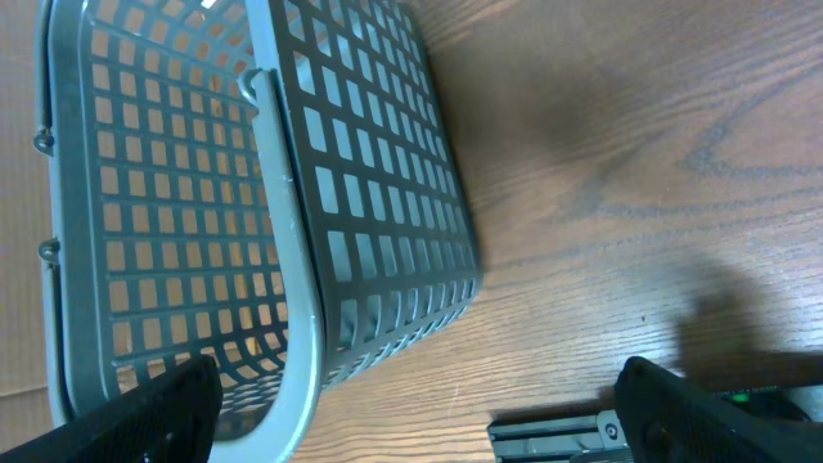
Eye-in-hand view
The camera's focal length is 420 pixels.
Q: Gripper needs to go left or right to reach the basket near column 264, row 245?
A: left
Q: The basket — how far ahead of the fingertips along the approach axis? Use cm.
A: 35.5
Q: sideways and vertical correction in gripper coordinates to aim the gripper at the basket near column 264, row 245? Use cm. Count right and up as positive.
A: -17.4, -15.4
